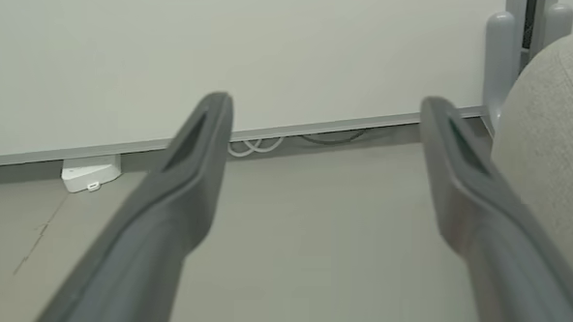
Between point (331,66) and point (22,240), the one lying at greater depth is point (22,240).
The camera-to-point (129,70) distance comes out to 28.2 inches.
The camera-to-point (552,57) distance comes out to 14.8 inches.
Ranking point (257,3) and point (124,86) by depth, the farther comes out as point (124,86).
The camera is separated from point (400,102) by 28.6 inches.
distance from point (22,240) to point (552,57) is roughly 31.3 inches
